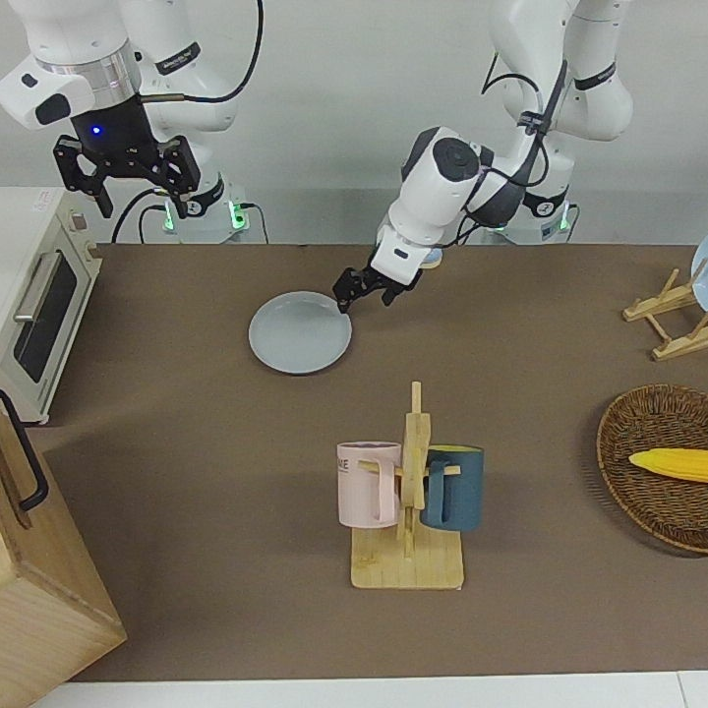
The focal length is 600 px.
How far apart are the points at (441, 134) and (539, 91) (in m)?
0.150
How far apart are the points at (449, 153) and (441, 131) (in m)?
0.098
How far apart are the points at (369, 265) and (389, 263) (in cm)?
9.7
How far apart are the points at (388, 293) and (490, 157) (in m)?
0.298
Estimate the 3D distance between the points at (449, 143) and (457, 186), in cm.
6.0
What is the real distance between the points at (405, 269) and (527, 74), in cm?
32.4
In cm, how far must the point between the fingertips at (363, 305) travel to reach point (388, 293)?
5.0
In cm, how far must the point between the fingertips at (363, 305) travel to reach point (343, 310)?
5.0
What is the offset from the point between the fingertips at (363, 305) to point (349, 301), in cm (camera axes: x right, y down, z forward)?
-2.1, -0.1, -6.5
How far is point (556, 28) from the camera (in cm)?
82.0
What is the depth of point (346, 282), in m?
0.963
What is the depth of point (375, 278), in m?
0.969
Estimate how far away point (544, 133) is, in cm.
86.9
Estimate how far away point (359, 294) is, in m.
0.984
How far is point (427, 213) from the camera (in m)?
0.822
